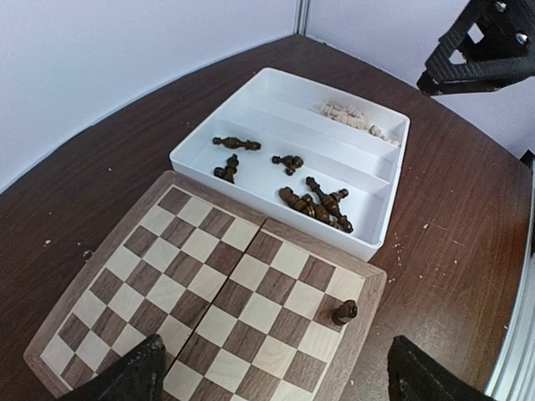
(1) How far is the white tray at [272, 112] laterally from where the fingertips are? No need to be exact.
Solution: left: 10 millimeters
(2) How far is the checkered board at [264, 342] laterally from where the fingertips are? No need to be exact.
Solution: left: 11 millimeters
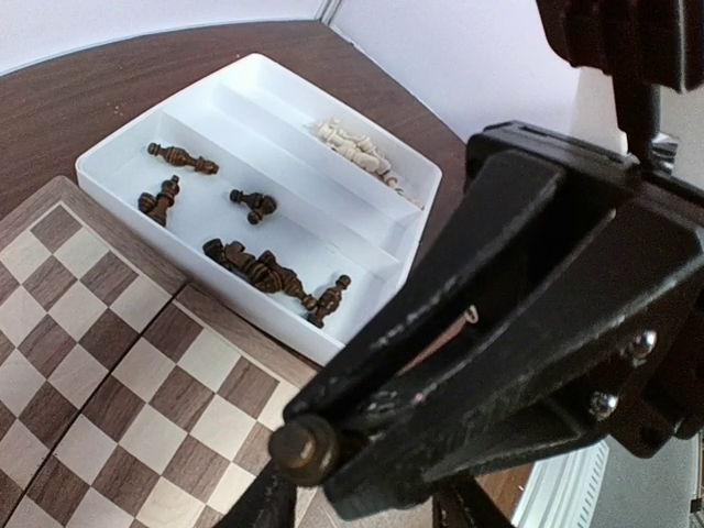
(3) How far is the pawn at [292, 283] laterally from where the fingertips are? No need to be exact.
Solution: left: 56 millimeters
(4) How far is the white tray at [245, 118] laterally from where the fingertips are? No need to be exact.
Solution: left: 127 millimeters
